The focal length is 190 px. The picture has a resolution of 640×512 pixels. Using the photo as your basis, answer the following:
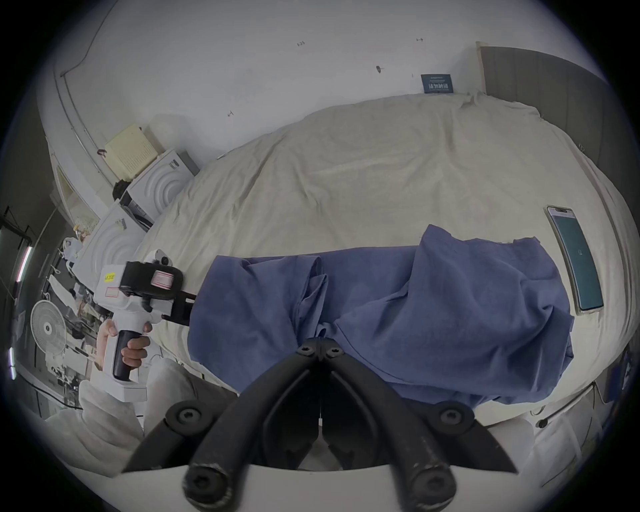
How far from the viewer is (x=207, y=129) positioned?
3.523 feet

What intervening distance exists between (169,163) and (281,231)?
154.0cm

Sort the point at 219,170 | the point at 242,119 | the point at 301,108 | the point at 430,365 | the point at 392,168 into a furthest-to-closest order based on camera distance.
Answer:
the point at 242,119, the point at 301,108, the point at 219,170, the point at 392,168, the point at 430,365

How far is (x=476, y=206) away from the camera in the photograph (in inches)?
7.47

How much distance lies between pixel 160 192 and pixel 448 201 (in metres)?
1.644

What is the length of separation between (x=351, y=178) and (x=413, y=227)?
158mm

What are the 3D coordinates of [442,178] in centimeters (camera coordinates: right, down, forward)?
(18.8, -11.8, 23.5)

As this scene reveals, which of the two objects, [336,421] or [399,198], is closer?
[336,421]

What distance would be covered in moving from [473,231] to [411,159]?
0.181m

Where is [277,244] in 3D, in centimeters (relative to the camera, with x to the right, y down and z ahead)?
(-6.6, -1.9, 28.9)

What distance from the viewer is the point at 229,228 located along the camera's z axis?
375 millimetres

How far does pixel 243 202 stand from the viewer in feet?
1.381

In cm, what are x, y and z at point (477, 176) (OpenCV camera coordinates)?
(24.7, -12.5, 21.1)

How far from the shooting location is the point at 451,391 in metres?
0.099

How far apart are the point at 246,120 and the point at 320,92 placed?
1.756 feet

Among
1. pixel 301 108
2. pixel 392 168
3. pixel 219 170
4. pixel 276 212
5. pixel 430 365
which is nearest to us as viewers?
pixel 430 365

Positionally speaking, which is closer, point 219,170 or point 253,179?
point 253,179

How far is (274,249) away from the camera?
28.4 cm

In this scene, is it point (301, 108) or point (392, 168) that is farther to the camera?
point (301, 108)

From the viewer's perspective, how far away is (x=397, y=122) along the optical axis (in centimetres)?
41.8

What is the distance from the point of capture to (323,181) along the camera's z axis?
1.124 feet

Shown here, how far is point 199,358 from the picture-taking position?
0.572 feet

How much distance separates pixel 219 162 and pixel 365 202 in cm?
113.8
